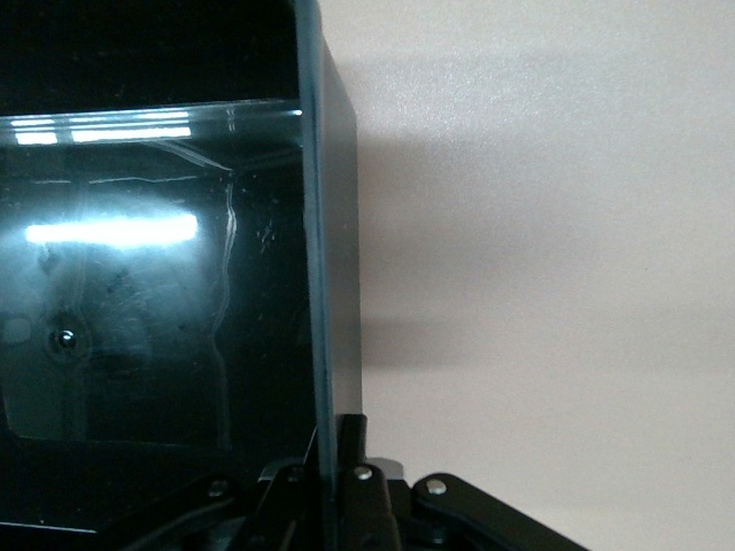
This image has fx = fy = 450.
**Compute the depth of the spot at (165,287) in camera coordinates. Report lengths in centimetres.**
About 22.1 cm from the camera.

**Find the depth of the spot at (199,428). Report lengths in centimetres.**
Estimated at 23.0 cm.

**The spot at (620,247) is how far from the camera (centimetres)?**
The camera is 22.3 cm from the spot at (620,247).

**Need depth of the spot at (647,216) from the camera. Report lengths in centimetres.**
Roughly 21.8 cm from the viewpoint.

**What's the distance between the spot at (37,443) and the spot at (620,247) (centimetres)?**
It comes to 32.7 cm.

